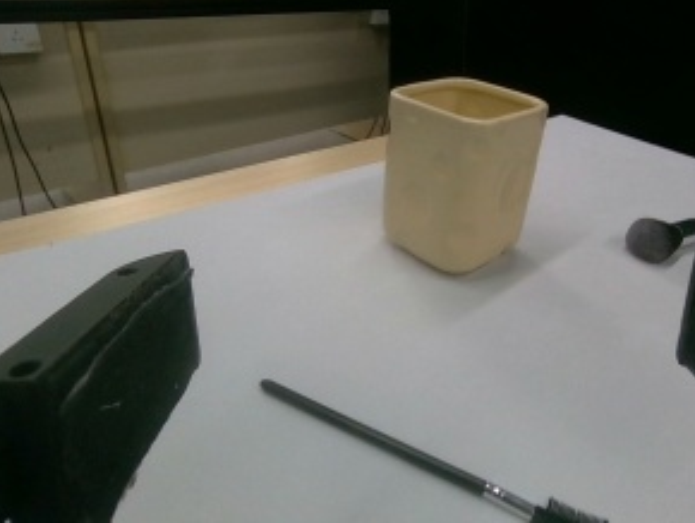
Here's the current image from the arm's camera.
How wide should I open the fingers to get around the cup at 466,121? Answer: 3.7 inches
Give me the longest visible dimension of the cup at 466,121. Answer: 5.3 inches
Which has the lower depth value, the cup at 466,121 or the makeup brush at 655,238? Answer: the cup
